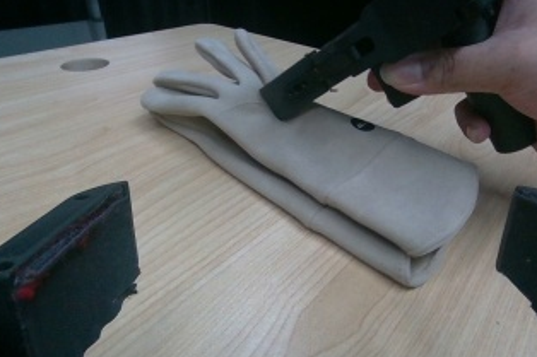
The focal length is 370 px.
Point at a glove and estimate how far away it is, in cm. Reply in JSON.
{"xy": [371, 188], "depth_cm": 18.8}
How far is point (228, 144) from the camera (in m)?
0.25
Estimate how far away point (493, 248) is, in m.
0.19
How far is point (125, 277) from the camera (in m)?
0.08
